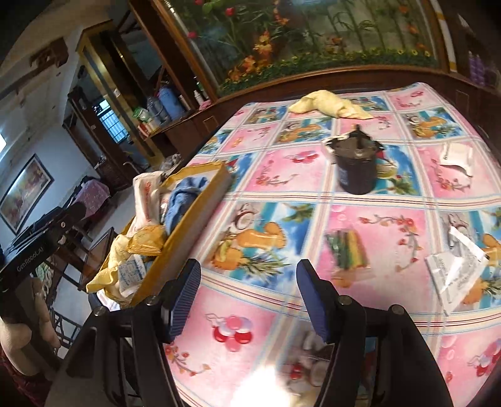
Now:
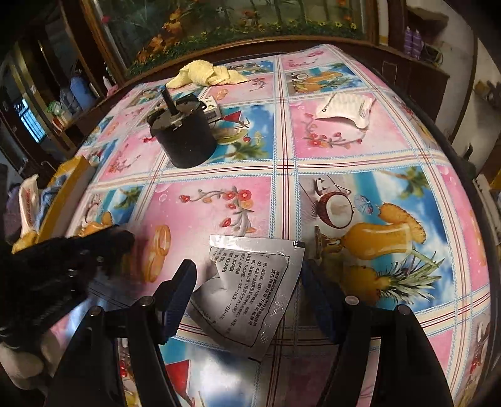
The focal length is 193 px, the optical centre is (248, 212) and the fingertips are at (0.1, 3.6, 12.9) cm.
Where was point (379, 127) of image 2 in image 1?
[479, 175]
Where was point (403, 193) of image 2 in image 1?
[494, 226]
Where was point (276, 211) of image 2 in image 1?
[432, 236]
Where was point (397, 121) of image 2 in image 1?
[489, 170]
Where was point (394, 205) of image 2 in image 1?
[490, 235]
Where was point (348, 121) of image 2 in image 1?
[461, 169]
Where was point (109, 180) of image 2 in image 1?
[261, 192]
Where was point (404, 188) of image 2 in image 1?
[494, 223]
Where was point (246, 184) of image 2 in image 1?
[409, 214]
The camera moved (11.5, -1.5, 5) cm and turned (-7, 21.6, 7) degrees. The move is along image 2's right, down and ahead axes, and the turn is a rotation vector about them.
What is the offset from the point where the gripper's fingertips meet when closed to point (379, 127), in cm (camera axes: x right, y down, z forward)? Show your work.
Match in image 1: (479, 175)
Lens distortion: too large to triangulate
Estimated depth ≈ 16.5 cm
Right of the camera ≈ 14.8 cm
Down from the camera ≈ -9.6 cm
From the fingertips = (right, down, depth) − fingertips = (14.8, -9.6, 16.5) − (0.1, 3.6, 12.9) = (14.7, -13.2, 3.6) cm
Between the fingers? no
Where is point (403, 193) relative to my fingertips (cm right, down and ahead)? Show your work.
Match in image 1: (494, 226)
Lens distortion: too large to triangulate
Estimated depth ≈ 12.5 cm
Right of the camera ≈ 13.2 cm
Down from the camera ≈ -1.6 cm
From the fingertips = (right, down, depth) − fingertips = (13.2, -1.6, 12.5) − (0.1, 3.6, 12.9) = (13.1, -5.2, -0.4) cm
Between the fingers? no
